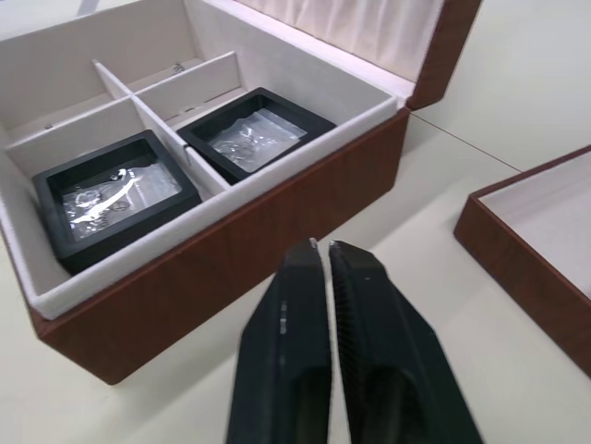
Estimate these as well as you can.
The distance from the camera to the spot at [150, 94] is 231 mm.
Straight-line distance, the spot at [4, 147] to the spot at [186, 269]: 152 mm.
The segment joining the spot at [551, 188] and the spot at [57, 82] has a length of 319 mm.
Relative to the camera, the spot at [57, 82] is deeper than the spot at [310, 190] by 94 mm.
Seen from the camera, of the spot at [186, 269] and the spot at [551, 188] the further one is the spot at [551, 188].
